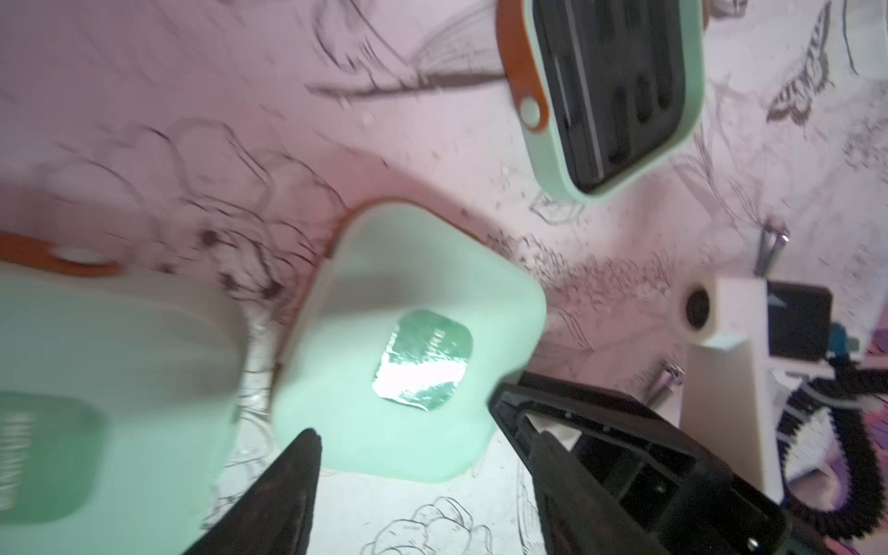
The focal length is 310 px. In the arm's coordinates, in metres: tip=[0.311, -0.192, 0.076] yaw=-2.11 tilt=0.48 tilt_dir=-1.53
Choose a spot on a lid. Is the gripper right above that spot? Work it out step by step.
Lid: at (421, 320)
Going straight down, the gripper lands at: (393, 384)
Gap right in the image ≈ 0.011 m
Gap up in the image ≈ 0.025 m
Image right, in the arm's axes = (cos(yaw), sin(yaw)) = (cos(-2.11), sin(-2.11)) = (-0.513, -0.858)
Image up, in the arm's axes = (-sin(yaw), cos(yaw)) = (0.858, -0.513)
Move = gap right × image right + gap up × image up = 0.011 × (-0.513, -0.858) + 0.025 × (0.858, -0.513) = (0.016, -0.022) m
Target = tip + move = (0.311, -0.192) + (0.016, -0.022) = (0.327, -0.214) m
Distance to move = √(0.016² + (-0.022)²) = 0.027 m
Lined up (within 0.02 m)? 0.027 ≥ 0.02, so no
